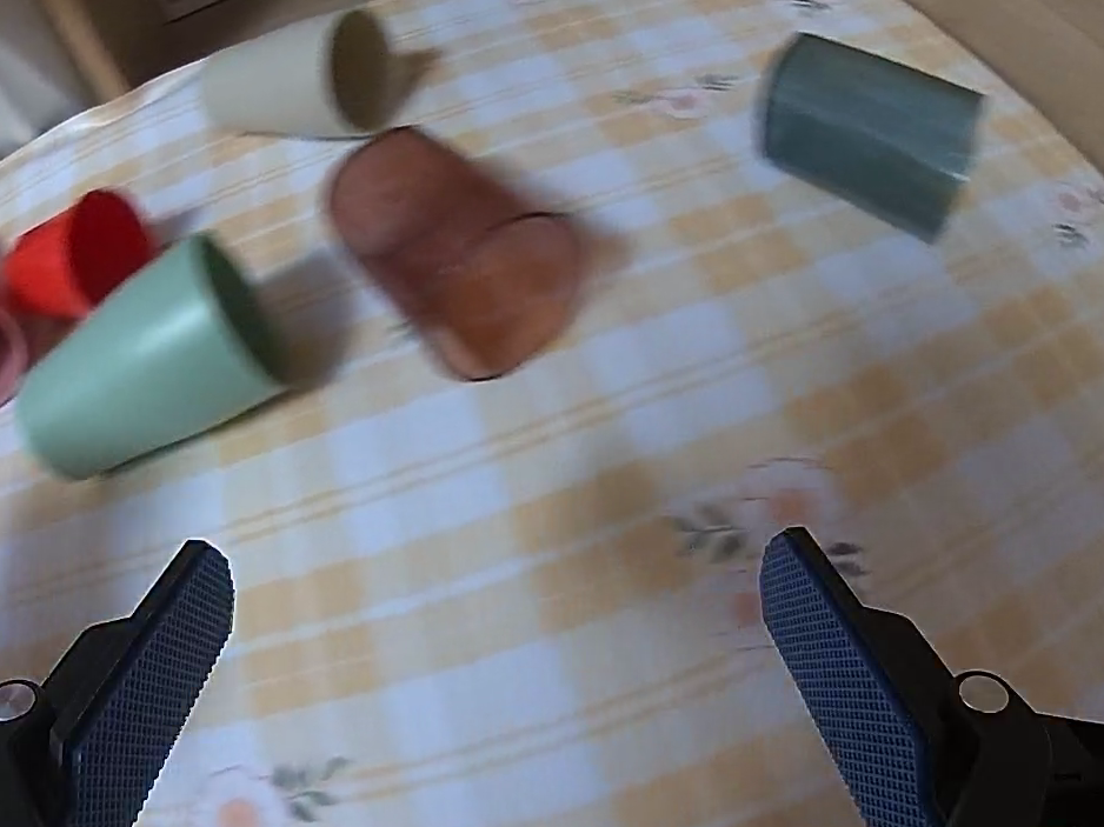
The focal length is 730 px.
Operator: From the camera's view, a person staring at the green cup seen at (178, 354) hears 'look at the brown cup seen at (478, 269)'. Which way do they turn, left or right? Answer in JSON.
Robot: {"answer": "right"}
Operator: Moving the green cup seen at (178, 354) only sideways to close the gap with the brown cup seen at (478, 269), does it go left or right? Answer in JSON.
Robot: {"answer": "right"}
